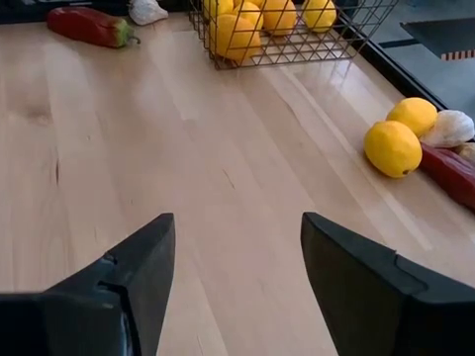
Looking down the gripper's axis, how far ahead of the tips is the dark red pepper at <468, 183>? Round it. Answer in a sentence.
Moving straight along its axis, the tool tip reaches the level of the dark red pepper at <468, 183> after 9 in.

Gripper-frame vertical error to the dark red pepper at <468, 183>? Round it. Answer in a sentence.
The TCP, moving up or down in the tool frame to center on the dark red pepper at <468, 183>, needs to go 3 in down.

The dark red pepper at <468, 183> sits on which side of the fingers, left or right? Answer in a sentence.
From the hand's current position, the dark red pepper at <468, 183> is to the right.

